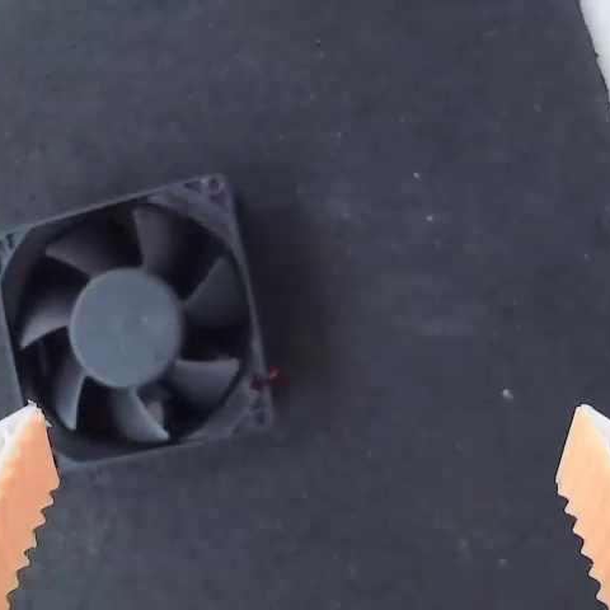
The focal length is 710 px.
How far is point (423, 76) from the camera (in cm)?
27.3
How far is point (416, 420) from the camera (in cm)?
27.9
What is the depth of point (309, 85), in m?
0.272
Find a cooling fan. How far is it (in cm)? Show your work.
Location: (127, 299)
Opposite edges: (106, 202), (155, 447)
Span in the image = sqrt((155 - 106)**2 + (447 - 202)**2) = 250 px
Real span ~ 9.0 cm
Depth = focal length * real span / span in the image = 710 * 9.0 / 250 = 25.6 cm
